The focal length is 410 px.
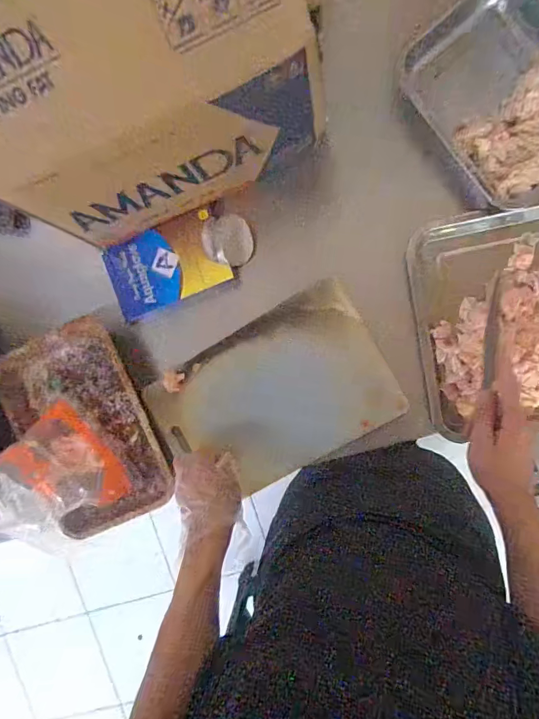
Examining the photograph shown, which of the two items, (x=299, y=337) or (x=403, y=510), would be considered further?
(x=299, y=337)

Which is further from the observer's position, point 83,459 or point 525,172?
point 83,459

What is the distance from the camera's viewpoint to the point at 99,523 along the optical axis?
65.5 cm

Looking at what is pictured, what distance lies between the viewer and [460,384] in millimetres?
547

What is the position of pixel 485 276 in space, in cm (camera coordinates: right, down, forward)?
(29.8, -11.3, 56.1)

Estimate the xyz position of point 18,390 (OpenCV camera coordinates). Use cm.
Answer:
(-40.1, 5.3, 69.7)

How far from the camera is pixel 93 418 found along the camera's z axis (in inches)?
26.98

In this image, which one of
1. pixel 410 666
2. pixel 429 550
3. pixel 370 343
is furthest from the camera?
pixel 370 343

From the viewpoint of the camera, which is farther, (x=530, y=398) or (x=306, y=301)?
(x=306, y=301)

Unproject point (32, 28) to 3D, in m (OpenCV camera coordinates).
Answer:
(-0.202, -0.283, 0.407)

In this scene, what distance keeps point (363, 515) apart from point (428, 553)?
0.083 metres

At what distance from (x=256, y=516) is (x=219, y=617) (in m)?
0.134

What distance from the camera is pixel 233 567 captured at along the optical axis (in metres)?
0.493

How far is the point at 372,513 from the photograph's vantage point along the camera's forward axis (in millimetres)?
474

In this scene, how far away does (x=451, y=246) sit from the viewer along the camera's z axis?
0.572 meters

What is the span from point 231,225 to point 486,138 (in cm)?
35.7

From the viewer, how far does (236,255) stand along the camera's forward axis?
0.628 meters

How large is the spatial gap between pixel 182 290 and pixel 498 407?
0.456 metres

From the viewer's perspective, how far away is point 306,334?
62.7 centimetres

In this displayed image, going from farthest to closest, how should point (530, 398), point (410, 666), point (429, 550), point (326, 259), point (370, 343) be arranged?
point (326, 259)
point (370, 343)
point (530, 398)
point (429, 550)
point (410, 666)

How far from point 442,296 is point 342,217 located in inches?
7.43

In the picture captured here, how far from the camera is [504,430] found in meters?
0.425

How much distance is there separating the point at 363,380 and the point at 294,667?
1.207ft
